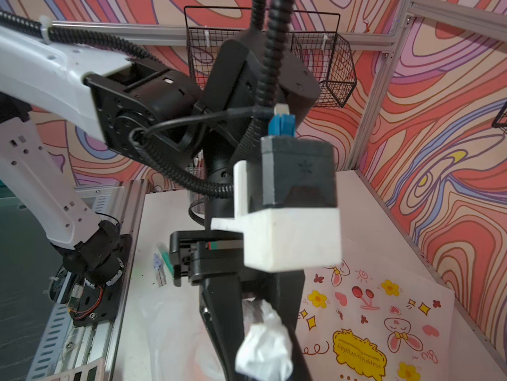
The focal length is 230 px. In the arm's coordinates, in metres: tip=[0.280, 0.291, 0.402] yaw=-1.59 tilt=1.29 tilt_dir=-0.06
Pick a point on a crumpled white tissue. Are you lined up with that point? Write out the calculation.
Crumpled white tissue: at (263, 351)
Going straight down, the gripper lands: below the picture
Offset right in the picture ≈ -0.008 m
Offset up in the picture ≈ -0.010 m, after correcting for the viewing angle (in raw pixels, the point is above the landing spot)
Picture right, in the arm's axes = (cos(yaw), sin(yaw)) = (cos(-1.59), sin(-1.59)) = (-0.019, -1.000)
Picture up, in the arm's axes = (-sin(yaw), cos(yaw)) = (1.000, -0.019)
Move = offset right × picture right + offset up × picture up = -0.008 × (-0.019, -1.000) + (-0.010) × (1.000, -0.019) = (-0.010, 0.008) m
Goal = tip + move = (0.280, 0.291) + (-0.010, 0.008) = (0.270, 0.299) m
Length of the move = √((-0.010)² + 0.008²) = 0.013 m
Lined up (within 0.02 m)? 0.013 < 0.02, so yes
